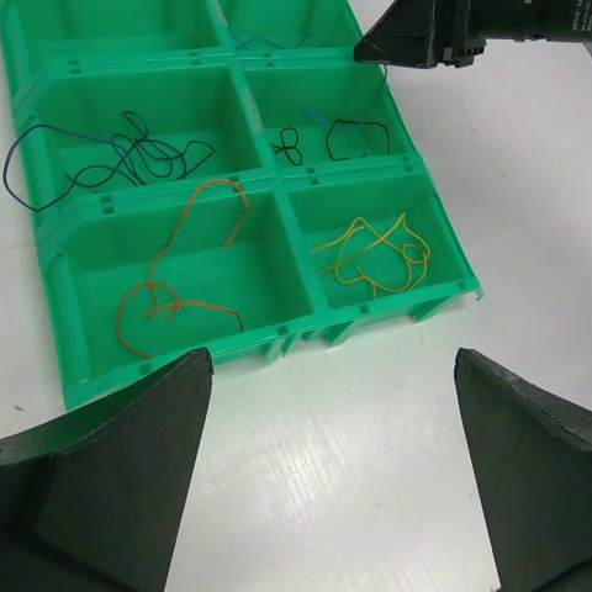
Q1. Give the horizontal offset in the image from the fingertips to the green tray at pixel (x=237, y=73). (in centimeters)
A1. left: 8

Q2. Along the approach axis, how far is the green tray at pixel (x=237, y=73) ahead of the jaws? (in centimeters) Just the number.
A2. 31

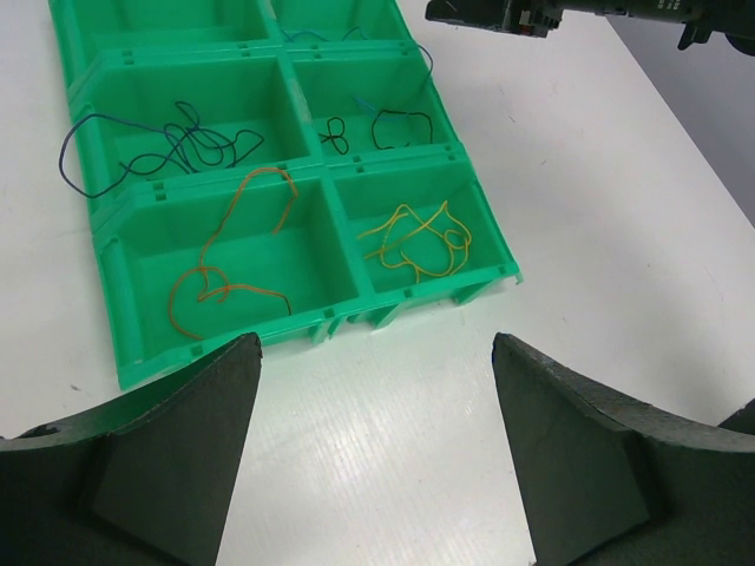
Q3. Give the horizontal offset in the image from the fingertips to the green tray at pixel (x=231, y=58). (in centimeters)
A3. left: 12

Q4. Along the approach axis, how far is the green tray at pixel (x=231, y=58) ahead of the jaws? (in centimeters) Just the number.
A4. 30

